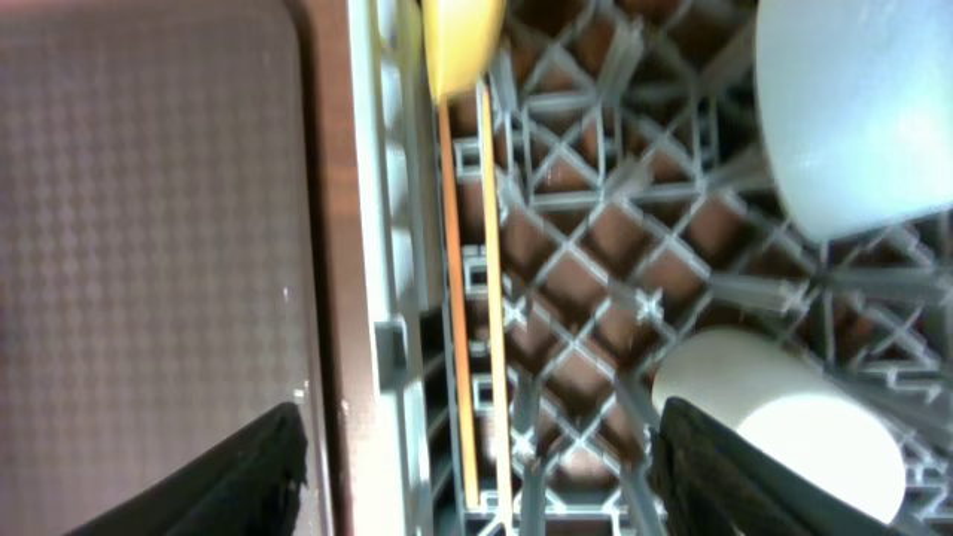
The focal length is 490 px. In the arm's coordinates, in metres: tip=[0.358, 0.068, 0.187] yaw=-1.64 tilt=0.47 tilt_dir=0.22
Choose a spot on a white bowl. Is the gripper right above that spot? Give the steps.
White bowl: at (856, 106)
Going straight down, the gripper lands at: (521, 331)
Gap right in the picture ≈ 0.119 m
Gap up in the picture ≈ 0.091 m
Picture right, in the arm's axes = (cos(yaw), sin(yaw)) = (cos(-1.64), sin(-1.64)) = (-0.069, -0.998)
Picture up, in the arm's axes = (-sin(yaw), cos(yaw)) = (0.998, -0.069)
Move = gap right * picture right + gap up * picture up = 0.119 * (-0.069, -0.998) + 0.091 * (0.998, -0.069) = (0.083, -0.125) m
New position = tip + move = (0.358, 0.068) + (0.083, -0.125) = (0.441, -0.057) m
Length of the move = sqrt(0.083^2 + (-0.125)^2) = 0.150 m
Lined up (within 0.02 m)? 0.150 >= 0.02, so no
